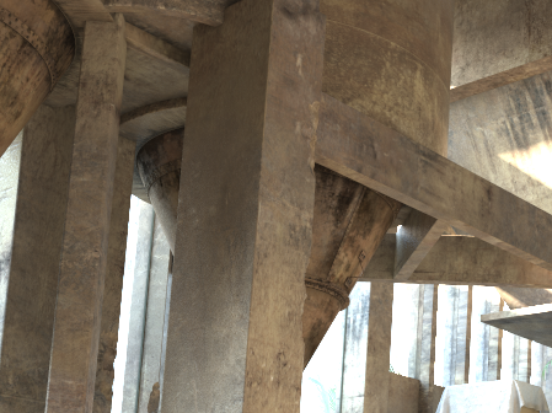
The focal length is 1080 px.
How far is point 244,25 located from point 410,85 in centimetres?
301

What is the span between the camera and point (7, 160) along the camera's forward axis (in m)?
12.1

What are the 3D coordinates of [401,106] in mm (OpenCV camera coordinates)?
(1380, -1080, 12234)

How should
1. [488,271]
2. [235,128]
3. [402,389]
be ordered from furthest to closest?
1. [402,389]
2. [488,271]
3. [235,128]

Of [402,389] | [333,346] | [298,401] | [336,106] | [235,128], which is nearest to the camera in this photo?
[298,401]

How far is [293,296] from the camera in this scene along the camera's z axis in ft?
30.2

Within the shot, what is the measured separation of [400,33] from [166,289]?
16.3ft

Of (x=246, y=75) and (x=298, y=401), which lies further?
(x=246, y=75)

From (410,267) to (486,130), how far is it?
4370 millimetres

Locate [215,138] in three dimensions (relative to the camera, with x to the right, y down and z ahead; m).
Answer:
(-0.51, -0.56, 9.83)

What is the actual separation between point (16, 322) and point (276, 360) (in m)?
3.60

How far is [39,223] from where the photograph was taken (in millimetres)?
11852

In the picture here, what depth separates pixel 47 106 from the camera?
12.2 metres

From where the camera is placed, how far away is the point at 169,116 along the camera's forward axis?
12.2 m

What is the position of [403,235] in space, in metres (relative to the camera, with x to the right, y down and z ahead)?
(1.68, 0.36, 14.46)

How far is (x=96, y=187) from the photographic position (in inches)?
390

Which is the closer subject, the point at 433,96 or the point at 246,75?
the point at 246,75

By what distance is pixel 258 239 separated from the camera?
9065 millimetres

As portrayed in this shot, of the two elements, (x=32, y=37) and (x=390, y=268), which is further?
(x=390, y=268)

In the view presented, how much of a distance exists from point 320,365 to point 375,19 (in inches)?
2063

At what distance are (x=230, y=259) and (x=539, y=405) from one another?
9.00 metres

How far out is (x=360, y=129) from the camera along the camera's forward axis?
11565 mm

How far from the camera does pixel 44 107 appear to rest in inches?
481
